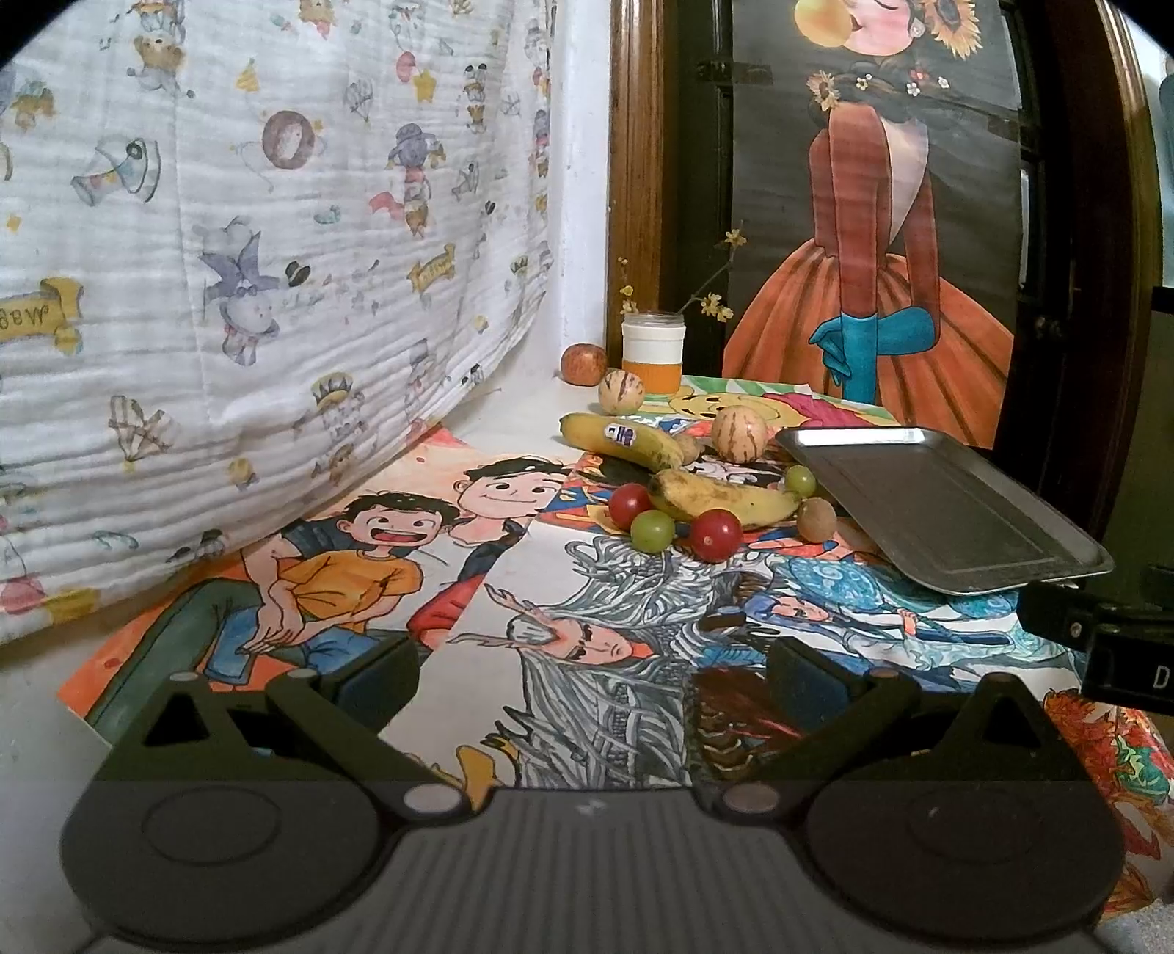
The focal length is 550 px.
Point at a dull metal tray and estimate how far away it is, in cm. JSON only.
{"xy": [947, 506], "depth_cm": 37.7}
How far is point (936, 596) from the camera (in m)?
0.27
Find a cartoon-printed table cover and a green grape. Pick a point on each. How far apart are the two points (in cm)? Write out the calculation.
Cartoon-printed table cover: pixel (381, 558), depth ≈ 29.2 cm
Green grape: pixel (653, 530), depth ≈ 30.7 cm
Offset in the image plane ≈ 15.4 cm
Depth offset = 30.7 - 29.2 = 1.5 cm
Straight-line distance = √(offset in the image plane² + depth offset²) = √(15.4² + 1.5²) = 15.5 cm
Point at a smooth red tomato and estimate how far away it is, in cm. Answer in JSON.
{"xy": [715, 534], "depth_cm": 29.6}
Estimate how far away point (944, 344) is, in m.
0.84
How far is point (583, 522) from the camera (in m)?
0.34
